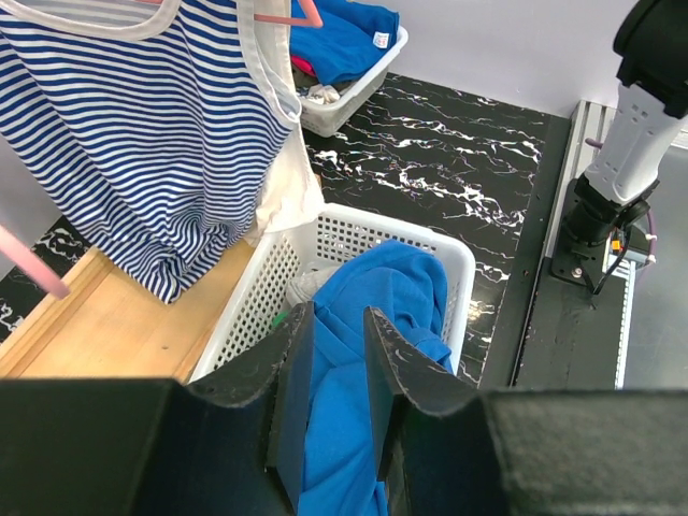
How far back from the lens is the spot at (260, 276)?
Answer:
529 millimeters
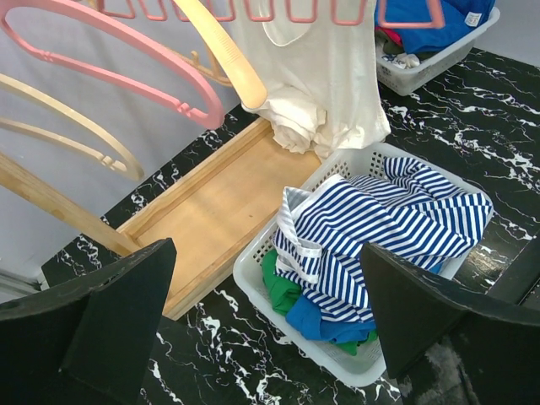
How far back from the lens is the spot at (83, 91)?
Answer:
620 millimeters
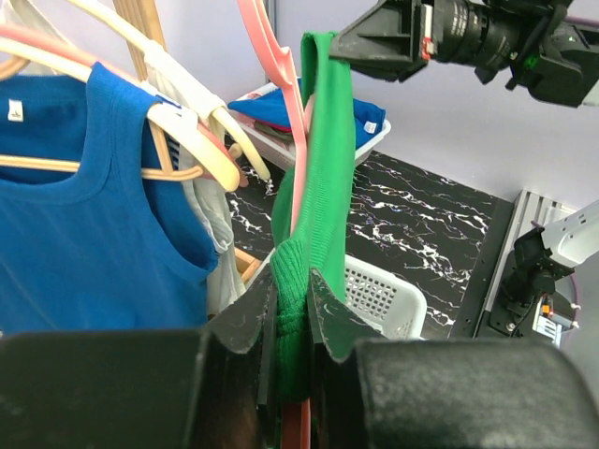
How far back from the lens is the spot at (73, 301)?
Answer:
478 millimeters
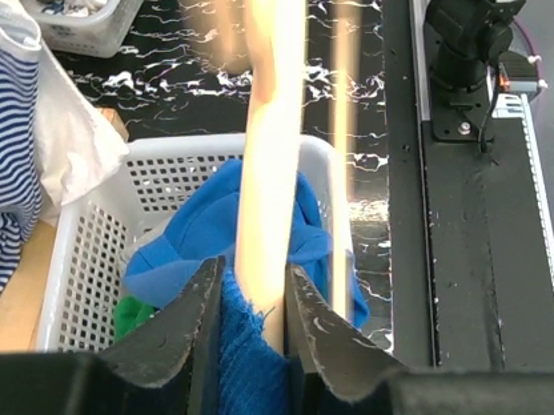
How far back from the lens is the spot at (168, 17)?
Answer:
738 millimeters
